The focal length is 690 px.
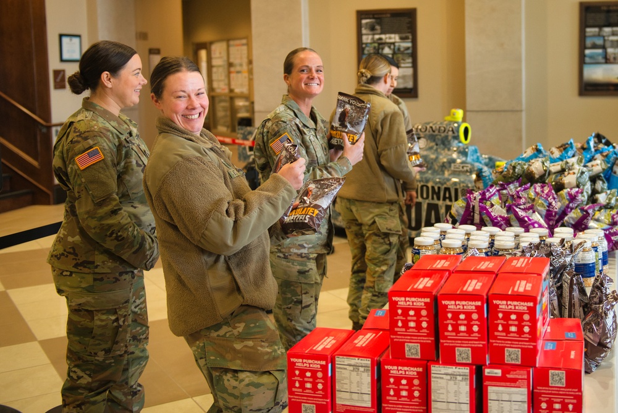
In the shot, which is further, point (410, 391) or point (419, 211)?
point (419, 211)

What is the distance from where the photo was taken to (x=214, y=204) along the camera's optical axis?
79.6 inches

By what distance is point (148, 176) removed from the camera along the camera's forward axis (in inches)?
83.5

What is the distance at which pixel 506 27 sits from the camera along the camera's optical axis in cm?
859

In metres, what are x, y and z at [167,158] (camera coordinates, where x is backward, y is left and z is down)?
(-2.07, 0.43, -0.14)

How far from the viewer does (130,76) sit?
2.92 meters

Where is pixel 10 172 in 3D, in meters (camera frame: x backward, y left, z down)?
(-10.51, 4.57, -0.52)

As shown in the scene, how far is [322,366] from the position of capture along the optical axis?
1.81 metres

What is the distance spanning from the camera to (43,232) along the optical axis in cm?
355

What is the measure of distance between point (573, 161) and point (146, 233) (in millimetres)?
2344

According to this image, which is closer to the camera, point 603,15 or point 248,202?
point 248,202

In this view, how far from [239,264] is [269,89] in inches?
306

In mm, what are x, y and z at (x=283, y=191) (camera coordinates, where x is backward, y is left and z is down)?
(-2158, 79, -48)

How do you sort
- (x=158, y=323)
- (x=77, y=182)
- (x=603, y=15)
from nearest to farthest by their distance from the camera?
(x=77, y=182), (x=158, y=323), (x=603, y=15)

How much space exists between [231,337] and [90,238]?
995 mm

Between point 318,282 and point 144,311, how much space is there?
2.77 ft

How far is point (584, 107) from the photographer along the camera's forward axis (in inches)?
336

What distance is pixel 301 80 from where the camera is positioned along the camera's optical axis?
3.37 m

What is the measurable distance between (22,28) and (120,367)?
28.4ft

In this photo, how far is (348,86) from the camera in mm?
9773

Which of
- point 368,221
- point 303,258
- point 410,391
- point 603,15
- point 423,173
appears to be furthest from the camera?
point 603,15

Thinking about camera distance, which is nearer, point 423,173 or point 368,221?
point 368,221

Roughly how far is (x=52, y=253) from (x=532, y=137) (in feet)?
23.4
